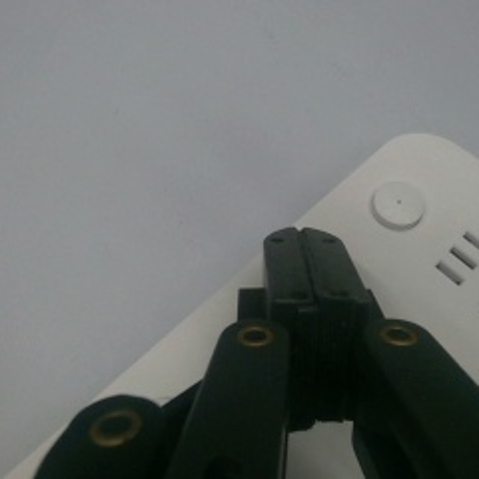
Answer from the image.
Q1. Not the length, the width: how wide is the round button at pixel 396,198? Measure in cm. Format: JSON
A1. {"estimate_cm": 1.5}

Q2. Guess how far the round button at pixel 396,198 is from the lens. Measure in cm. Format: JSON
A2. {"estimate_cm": 12.1}

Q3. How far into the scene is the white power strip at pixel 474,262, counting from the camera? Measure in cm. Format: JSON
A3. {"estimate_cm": 11.4}

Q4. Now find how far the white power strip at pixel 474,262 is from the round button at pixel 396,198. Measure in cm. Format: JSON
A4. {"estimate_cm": 2.6}

